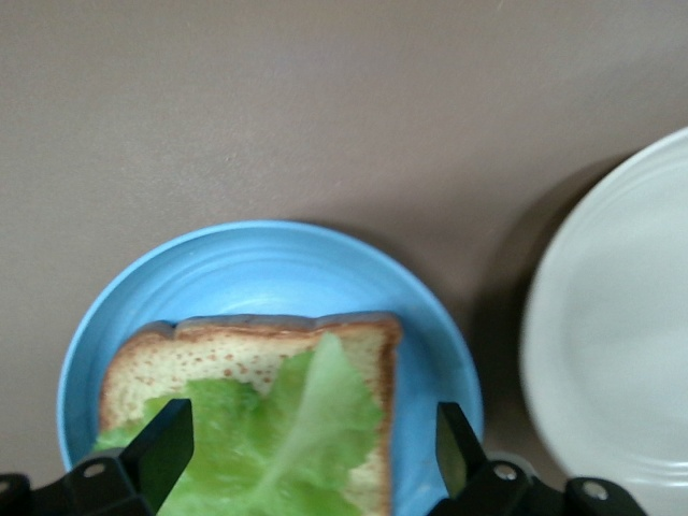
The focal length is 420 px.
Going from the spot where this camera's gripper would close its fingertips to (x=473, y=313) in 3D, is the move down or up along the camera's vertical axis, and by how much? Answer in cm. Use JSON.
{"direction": "up", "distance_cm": 3.3}

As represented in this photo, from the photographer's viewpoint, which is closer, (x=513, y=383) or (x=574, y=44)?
(x=574, y=44)

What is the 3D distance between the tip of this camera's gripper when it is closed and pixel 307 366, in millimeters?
29

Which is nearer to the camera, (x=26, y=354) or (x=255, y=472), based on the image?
(x=255, y=472)

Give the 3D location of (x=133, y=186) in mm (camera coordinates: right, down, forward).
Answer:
(-105, -36, 204)

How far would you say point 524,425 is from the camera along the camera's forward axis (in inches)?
8.53

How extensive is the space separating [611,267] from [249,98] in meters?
0.189

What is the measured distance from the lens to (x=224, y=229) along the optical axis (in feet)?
0.596

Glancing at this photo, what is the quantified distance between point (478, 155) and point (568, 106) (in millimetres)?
46

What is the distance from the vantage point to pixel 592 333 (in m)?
0.199

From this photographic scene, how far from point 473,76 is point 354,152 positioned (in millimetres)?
65

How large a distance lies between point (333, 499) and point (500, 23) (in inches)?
9.10

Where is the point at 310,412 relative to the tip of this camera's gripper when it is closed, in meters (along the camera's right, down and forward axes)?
(-0.006, 0.009, 0.022)

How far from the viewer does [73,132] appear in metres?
0.201

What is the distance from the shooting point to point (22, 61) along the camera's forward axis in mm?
197

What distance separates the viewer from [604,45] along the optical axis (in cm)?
18.9

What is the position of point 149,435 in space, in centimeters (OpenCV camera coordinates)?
(-5.8, 5.2, 12.2)

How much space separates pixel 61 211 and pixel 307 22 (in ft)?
0.500

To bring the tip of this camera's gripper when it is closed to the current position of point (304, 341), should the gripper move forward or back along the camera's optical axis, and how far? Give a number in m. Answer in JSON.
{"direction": "forward", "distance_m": 0.027}

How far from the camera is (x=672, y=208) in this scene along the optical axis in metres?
0.190

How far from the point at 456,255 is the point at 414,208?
0.103ft

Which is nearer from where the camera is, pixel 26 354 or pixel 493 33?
pixel 493 33

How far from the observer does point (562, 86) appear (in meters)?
0.192

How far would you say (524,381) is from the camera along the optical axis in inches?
8.39

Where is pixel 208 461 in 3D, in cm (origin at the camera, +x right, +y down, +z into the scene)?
(-6.1, 8.9, 18.2)
